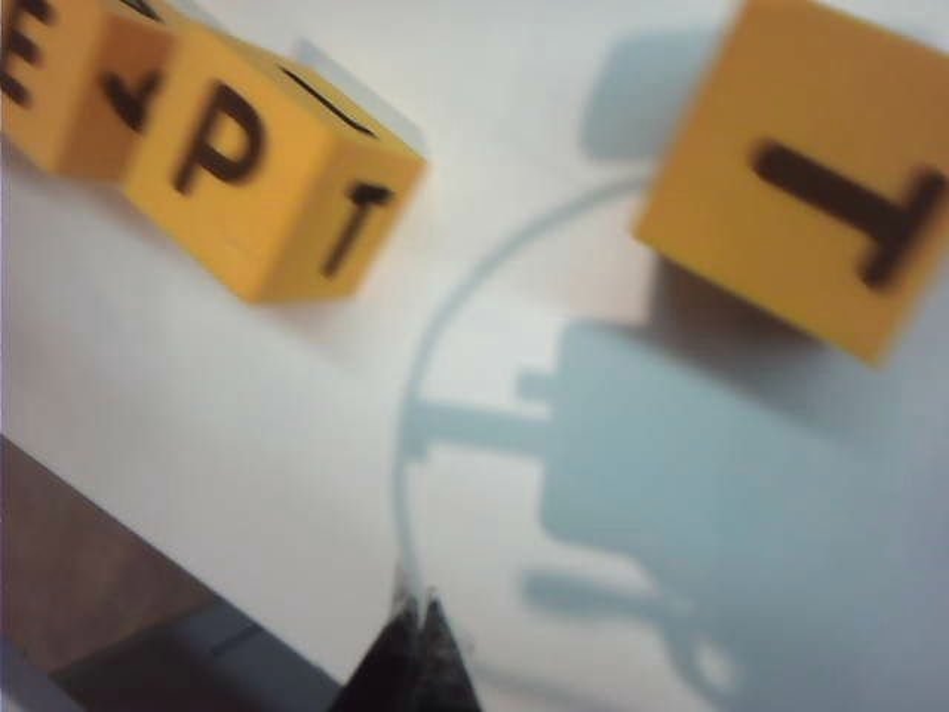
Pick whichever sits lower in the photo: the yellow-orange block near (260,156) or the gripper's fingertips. In the photo, the gripper's fingertips appear lower than the yellow-orange block near (260,156).
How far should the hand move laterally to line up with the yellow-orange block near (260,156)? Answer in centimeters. For the yellow-orange block near (260,156): 5 cm left.
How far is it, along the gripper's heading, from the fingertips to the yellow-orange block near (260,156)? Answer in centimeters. I'd say 10 cm.
